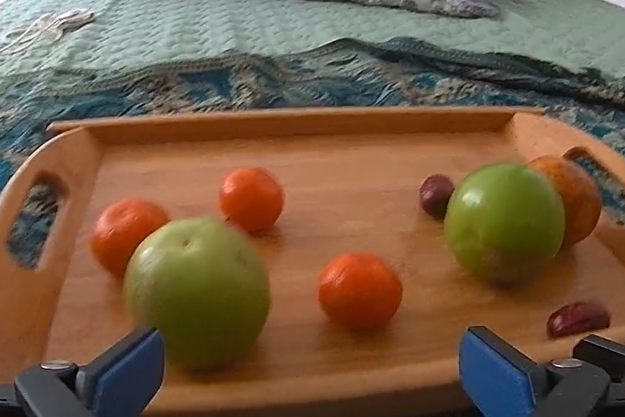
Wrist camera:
Q: To stop the brown date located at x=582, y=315 from being pushed sideways into the tangerine located at x=358, y=288, which side of the brown date should a stopper go on, left or right, as the camera sees it?
A: left
Q: Which side should I shove the brown date from, right or left, so it slides out of the frame across the more distant side edge?
A: right
